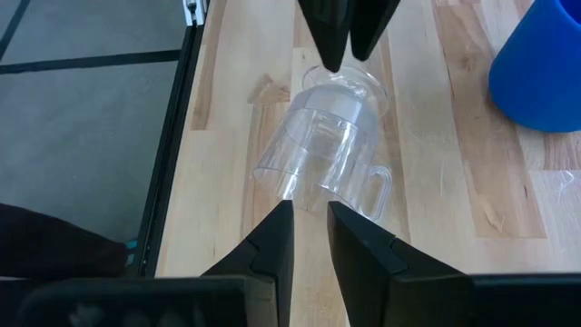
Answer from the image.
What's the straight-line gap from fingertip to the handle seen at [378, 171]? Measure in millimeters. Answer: 131 millimeters
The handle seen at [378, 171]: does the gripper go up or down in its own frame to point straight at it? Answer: Down
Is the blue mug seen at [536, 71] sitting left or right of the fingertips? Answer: Right
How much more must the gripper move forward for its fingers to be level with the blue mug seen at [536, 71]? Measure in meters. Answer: 0.094 meters
